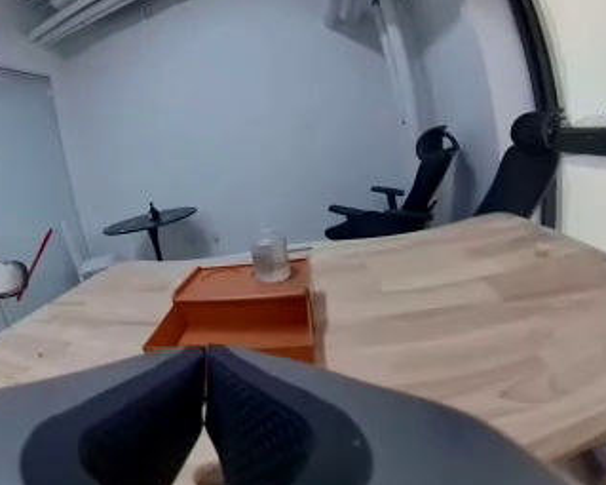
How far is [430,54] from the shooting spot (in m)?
1.679

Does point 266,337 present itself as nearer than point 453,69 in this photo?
Yes

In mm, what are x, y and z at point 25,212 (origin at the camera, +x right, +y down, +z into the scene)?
(-2270, -194, 1655)

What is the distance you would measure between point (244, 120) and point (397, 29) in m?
1.327

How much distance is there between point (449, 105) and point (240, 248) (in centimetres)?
193.4

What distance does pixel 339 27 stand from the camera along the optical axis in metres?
2.028

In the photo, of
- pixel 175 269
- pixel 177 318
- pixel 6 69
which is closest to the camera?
pixel 177 318

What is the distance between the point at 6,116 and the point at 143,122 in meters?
1.258

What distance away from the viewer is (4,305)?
4.686 feet

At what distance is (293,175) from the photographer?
237.0cm

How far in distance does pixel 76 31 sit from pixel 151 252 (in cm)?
255.7

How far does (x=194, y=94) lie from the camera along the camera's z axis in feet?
6.998

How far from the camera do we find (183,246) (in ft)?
8.384

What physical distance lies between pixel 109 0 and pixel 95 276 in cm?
244.3

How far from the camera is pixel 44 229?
1867mm

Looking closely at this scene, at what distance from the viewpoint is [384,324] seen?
19.17 inches

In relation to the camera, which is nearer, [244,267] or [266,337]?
[266,337]

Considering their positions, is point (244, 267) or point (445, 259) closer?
point (244, 267)

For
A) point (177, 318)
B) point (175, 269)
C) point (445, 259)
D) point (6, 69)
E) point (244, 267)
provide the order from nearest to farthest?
point (177, 318) → point (244, 267) → point (445, 259) → point (175, 269) → point (6, 69)

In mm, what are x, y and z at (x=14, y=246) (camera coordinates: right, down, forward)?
(-2243, 110, 1540)

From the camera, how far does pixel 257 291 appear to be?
490 millimetres

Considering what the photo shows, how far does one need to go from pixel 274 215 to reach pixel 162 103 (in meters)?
1.426

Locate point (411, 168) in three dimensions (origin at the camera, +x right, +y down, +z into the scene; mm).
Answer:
(743, -475, 1962)
